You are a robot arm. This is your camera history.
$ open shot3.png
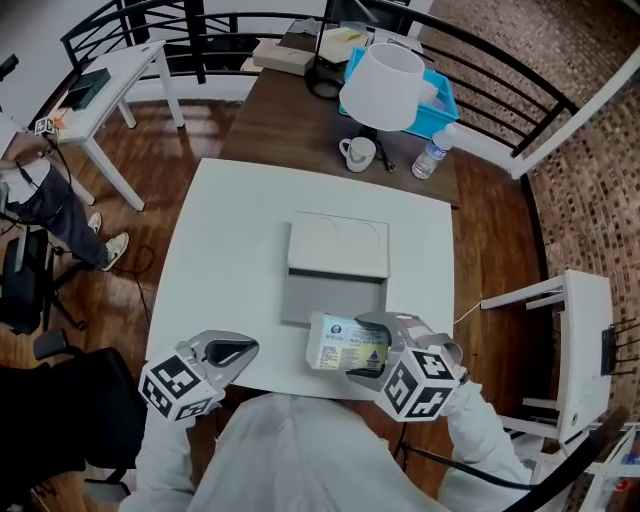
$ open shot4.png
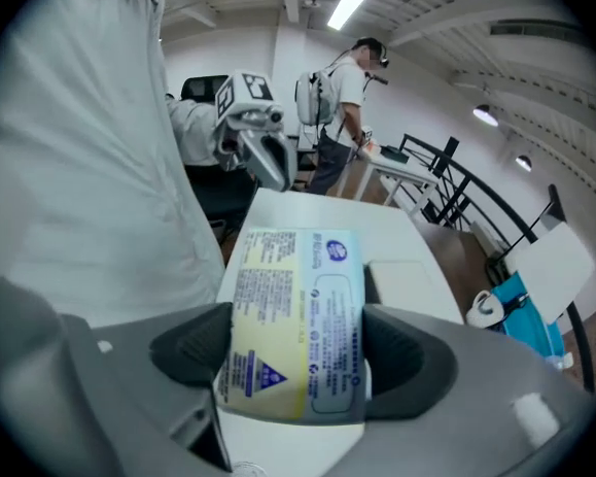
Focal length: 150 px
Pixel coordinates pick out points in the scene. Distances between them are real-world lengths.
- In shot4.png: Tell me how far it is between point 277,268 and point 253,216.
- 36.9 cm
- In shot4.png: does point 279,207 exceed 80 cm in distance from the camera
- No
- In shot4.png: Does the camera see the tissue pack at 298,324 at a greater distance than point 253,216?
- No
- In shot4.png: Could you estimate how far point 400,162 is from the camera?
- 114.1 cm
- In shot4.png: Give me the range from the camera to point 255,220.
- 42.7 cm
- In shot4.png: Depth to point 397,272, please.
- 26.7 cm
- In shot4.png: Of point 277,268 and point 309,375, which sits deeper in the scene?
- Point 277,268
